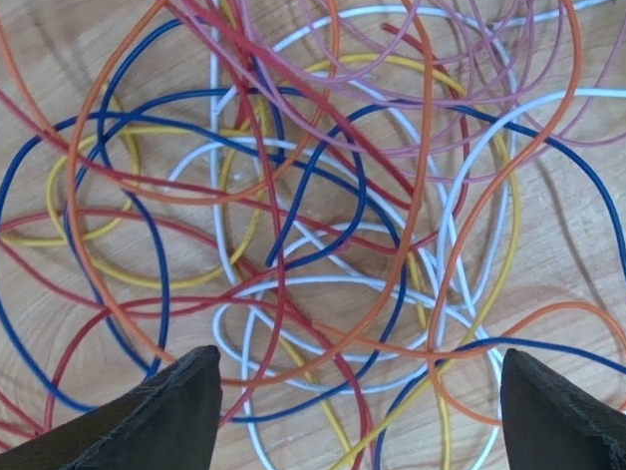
<question>Need depth of point column 557, row 37 from the camera.
(A) 0.187 meters
(B) 0.360 meters</question>
<answer>(A)</answer>
<question>Determine whether point column 250, row 384 is positioned at a distance of less than 0.086 meters from the camera.
(A) Yes
(B) No</question>
<answer>(B)</answer>
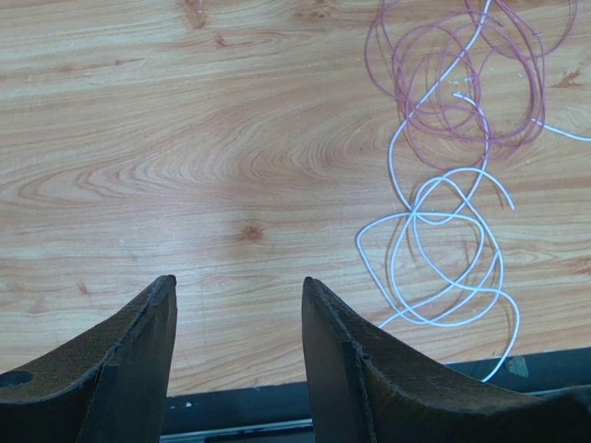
<question>Need depth of point column 484, row 310 from the camera.
(A) 0.189 meters
(B) 0.380 meters</question>
<answer>(B)</answer>
<question>Determine whether point column 241, row 254 is positioned at a distance of less than 0.6 meters from the camera.
(A) No
(B) Yes</question>
<answer>(B)</answer>
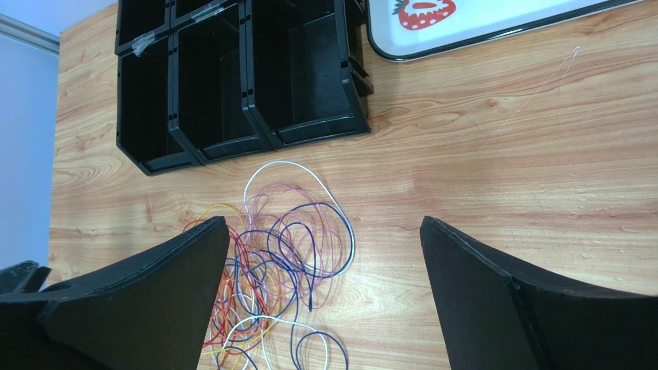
<question>Need depth of point column 573, row 91 from the camera.
(A) 0.532 meters
(B) 1.732 meters
(C) 0.294 meters
(D) 0.959 meters</question>
<answer>(C)</answer>
<question>Determine whether point column 465, row 73 is positioned at a distance of less than 0.1 meters from the camera.
(A) No
(B) Yes</question>
<answer>(A)</answer>
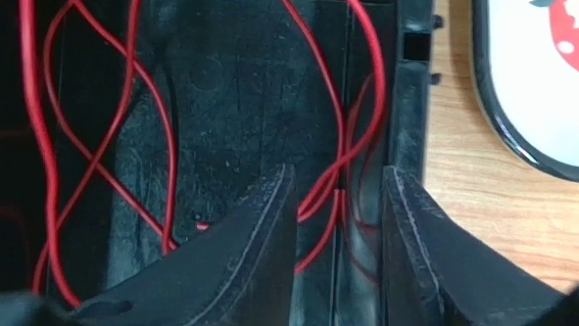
<question>Need depth of point column 140, row 127 from the camera.
(A) 0.468 meters
(B) 1.940 meters
(C) 0.229 meters
(D) 0.952 meters</question>
<answer>(C)</answer>
<question>Determine whether point column 150, row 255 is positioned at a distance of less than 0.6 meters from the camera.
(A) Yes
(B) No</question>
<answer>(A)</answer>
